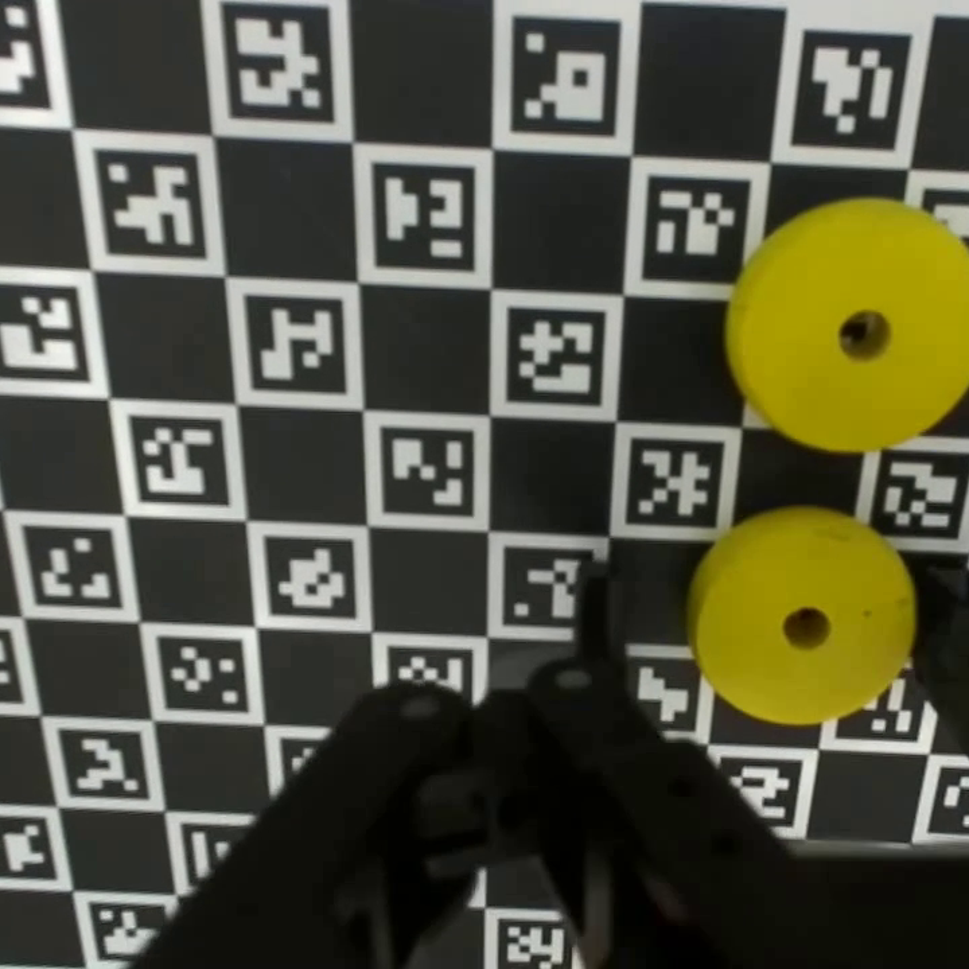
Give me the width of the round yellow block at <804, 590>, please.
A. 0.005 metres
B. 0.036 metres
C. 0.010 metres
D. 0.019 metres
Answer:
B
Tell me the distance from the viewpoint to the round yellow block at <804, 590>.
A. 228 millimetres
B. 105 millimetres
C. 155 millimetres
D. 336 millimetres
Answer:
C
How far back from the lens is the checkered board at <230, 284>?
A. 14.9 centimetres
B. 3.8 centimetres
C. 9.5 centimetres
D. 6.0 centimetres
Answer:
A
